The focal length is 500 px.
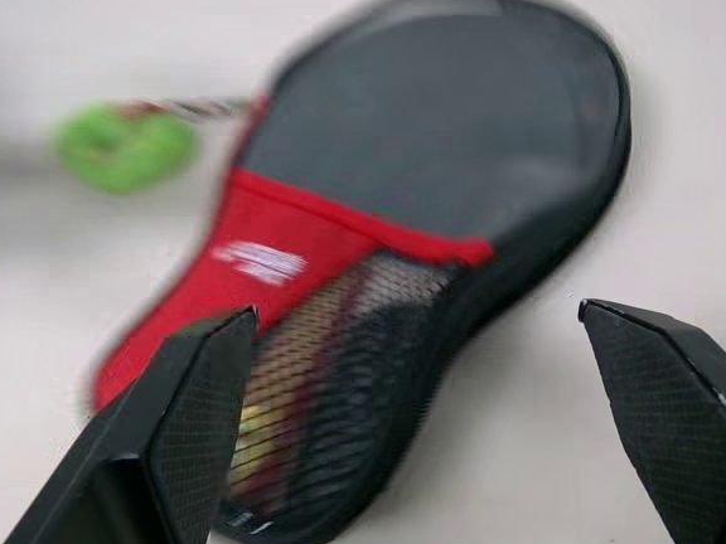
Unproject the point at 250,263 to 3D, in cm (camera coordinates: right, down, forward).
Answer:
(-4.9, -0.4, 21.5)

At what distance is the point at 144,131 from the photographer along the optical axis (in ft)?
0.914

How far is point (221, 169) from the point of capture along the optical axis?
270 mm

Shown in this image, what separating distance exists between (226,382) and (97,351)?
170 millimetres

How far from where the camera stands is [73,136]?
292 mm

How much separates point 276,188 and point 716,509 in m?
0.205

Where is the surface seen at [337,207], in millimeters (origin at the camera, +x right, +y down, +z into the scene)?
(-11, -29, 225)

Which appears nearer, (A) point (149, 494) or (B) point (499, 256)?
(A) point (149, 494)

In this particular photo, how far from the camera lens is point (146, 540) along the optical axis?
0.208 feet

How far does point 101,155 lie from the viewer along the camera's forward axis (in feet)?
0.924

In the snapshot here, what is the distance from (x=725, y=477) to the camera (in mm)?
62

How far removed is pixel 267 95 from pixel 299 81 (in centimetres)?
2.0

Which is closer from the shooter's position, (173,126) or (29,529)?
(29,529)

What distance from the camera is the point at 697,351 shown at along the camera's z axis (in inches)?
2.85

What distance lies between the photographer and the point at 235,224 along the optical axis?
229mm

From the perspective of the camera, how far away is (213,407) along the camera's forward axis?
7.9 centimetres

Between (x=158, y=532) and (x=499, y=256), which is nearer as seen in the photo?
(x=158, y=532)

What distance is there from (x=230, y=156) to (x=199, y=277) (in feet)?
0.266

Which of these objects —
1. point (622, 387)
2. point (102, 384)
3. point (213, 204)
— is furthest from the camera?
point (213, 204)

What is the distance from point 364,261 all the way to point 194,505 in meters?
0.144

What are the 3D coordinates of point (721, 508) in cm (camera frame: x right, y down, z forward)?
(4.7, 3.1, 6.3)

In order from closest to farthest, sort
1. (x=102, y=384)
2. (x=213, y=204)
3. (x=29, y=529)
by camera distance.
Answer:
(x=29, y=529) → (x=102, y=384) → (x=213, y=204)

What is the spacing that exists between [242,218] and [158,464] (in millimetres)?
178
